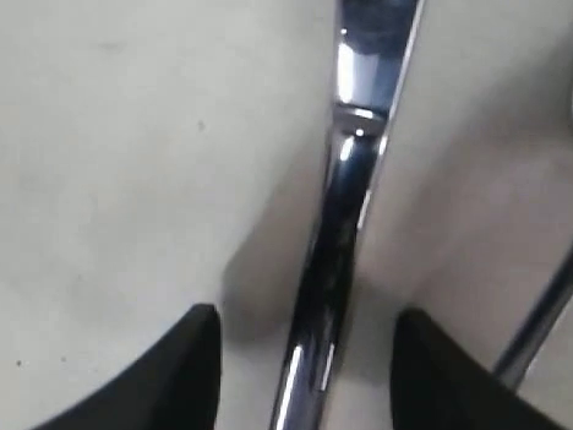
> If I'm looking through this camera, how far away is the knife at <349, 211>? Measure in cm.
11.6cm
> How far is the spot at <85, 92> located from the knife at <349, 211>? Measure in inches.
2.2in
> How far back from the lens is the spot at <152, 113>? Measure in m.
0.118m
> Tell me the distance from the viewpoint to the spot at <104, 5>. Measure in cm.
11.3cm
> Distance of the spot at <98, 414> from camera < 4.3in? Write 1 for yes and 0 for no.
1
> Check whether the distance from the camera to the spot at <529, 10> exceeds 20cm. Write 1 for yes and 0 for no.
0
